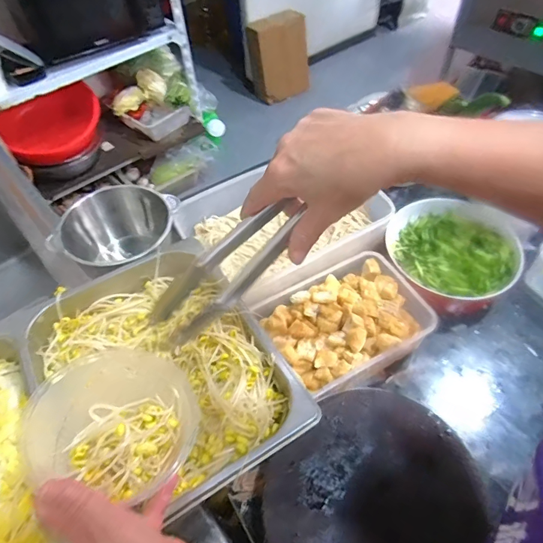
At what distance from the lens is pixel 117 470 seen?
0.373m

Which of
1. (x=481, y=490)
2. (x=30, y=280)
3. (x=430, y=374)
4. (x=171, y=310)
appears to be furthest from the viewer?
(x=30, y=280)

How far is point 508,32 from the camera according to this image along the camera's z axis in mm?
1720

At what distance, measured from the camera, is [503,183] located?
0.279 meters

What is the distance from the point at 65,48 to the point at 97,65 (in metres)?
0.118

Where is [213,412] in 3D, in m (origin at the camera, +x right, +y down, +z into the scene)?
(-0.065, 0.155, 0.465)

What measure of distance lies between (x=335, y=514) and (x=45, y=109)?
1828mm

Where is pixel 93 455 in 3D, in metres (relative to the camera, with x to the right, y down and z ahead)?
(-0.160, 0.165, 0.379)

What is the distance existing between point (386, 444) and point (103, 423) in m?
0.321

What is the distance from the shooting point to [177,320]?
0.561 meters

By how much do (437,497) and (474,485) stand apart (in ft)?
0.150

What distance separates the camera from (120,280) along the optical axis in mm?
588

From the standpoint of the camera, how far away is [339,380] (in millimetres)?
518

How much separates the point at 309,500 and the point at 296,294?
0.257m

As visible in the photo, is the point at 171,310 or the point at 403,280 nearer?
the point at 171,310

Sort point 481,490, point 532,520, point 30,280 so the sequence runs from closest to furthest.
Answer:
point 532,520, point 481,490, point 30,280

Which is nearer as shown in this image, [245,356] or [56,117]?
[245,356]

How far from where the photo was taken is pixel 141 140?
1.843 m

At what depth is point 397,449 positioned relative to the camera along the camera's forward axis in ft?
1.642

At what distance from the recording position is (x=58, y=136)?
1.744 m

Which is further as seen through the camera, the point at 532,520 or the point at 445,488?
the point at 445,488

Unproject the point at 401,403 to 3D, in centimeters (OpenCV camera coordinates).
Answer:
(16.4, 16.7, 53.1)

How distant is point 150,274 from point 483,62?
2113 mm
